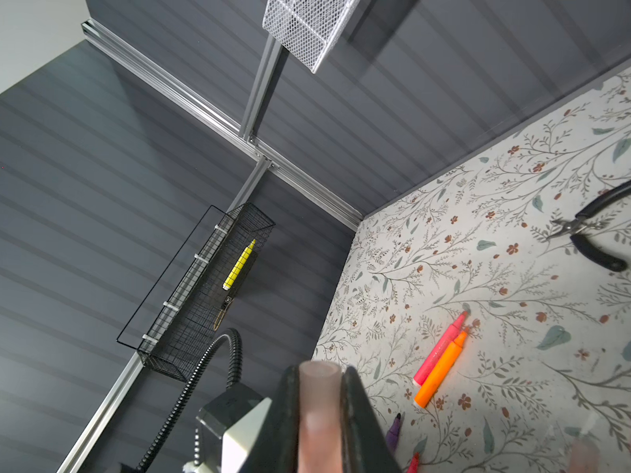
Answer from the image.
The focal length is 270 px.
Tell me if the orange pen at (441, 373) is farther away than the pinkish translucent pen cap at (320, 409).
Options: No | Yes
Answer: Yes
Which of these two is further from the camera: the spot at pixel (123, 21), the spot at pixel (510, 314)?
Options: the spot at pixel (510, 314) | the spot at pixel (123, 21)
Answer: the spot at pixel (123, 21)
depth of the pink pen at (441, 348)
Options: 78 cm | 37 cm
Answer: 37 cm
